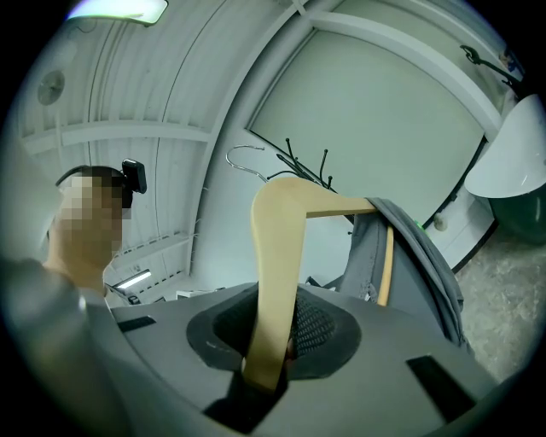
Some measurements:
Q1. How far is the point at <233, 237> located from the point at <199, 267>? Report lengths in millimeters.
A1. 1841 millimeters

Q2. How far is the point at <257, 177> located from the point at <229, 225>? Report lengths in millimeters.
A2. 784 millimeters

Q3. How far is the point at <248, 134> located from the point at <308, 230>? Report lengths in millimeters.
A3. 1121 millimeters

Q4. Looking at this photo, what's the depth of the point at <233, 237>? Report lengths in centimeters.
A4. 171.9 centimeters

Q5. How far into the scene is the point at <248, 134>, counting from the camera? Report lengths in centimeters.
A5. 117.6 centimeters

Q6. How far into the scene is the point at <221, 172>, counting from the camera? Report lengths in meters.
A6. 1.509 meters

